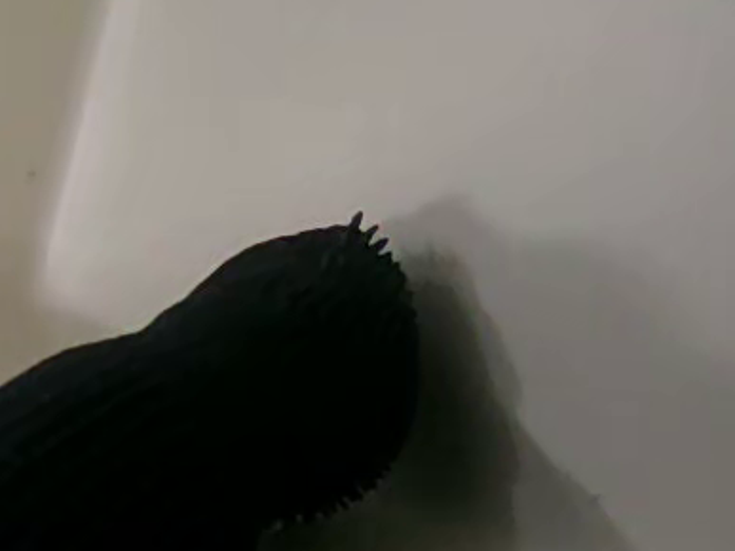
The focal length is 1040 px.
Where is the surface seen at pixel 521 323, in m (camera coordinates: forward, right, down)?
(0.111, 0.016, 0.005)

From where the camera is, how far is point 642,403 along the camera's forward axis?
0.101 m

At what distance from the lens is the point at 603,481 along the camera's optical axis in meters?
0.102

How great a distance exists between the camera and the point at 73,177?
0.568ft

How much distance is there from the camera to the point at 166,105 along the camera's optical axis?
0.527 ft

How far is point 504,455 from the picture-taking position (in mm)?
109

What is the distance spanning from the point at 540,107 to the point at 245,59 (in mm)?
51

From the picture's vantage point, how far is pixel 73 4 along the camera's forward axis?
172 mm

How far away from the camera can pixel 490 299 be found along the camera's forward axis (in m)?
0.114

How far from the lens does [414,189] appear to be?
0.124 meters

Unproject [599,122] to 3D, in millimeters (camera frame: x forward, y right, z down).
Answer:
(109, 23, -15)

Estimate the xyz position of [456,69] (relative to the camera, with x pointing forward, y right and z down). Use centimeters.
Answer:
(12.2, 1.0, -2.3)

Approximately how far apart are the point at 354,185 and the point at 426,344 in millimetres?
24

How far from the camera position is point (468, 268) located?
0.383 ft
